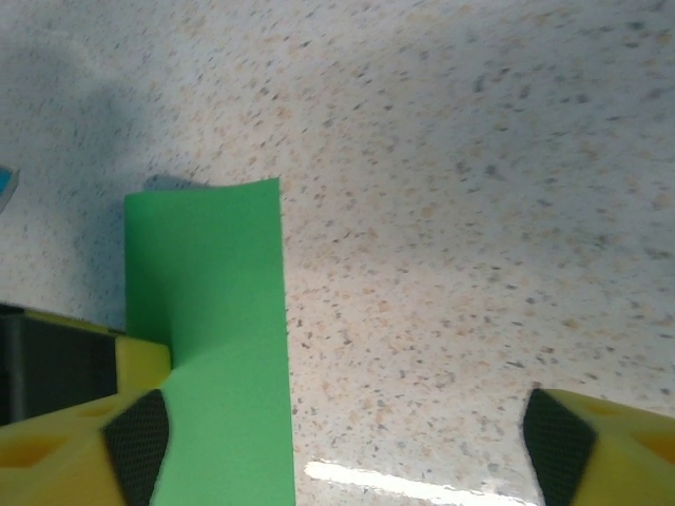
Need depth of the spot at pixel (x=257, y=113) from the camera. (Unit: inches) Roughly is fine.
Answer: 8 in
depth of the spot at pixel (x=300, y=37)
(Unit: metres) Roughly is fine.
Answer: 0.18 m
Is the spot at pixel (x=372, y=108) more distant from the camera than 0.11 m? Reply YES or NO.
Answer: YES
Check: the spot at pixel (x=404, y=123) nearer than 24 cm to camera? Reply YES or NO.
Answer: YES
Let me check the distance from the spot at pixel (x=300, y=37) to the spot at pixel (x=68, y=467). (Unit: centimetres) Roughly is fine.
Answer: 18 cm
